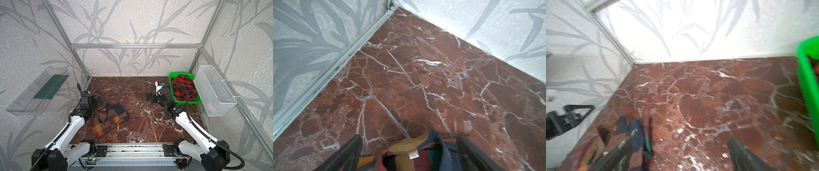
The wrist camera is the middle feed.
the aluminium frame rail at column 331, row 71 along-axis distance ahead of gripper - 0.20 meters
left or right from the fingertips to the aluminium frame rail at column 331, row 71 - left
